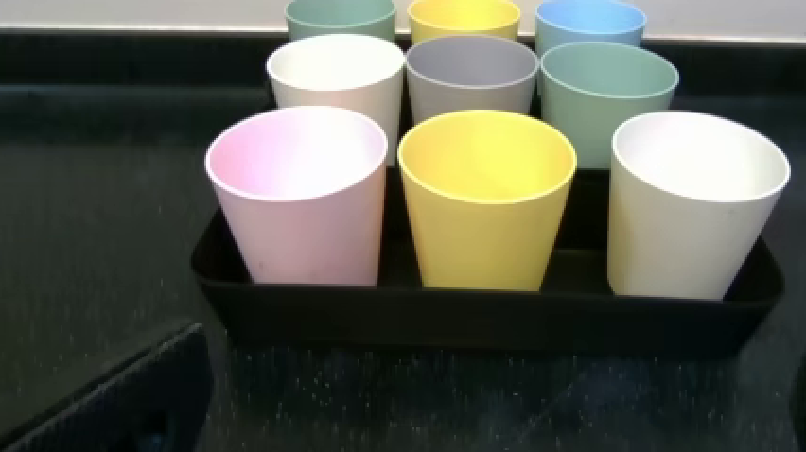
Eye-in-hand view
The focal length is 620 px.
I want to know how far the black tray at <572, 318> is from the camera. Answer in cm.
26 centimeters

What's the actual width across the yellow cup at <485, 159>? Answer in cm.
6 centimeters

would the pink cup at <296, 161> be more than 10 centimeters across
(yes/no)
no

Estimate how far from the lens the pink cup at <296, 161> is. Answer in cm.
28 centimeters

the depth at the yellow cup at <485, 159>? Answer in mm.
291 millimeters

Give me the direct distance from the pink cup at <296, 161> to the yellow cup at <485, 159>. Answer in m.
0.09 meters

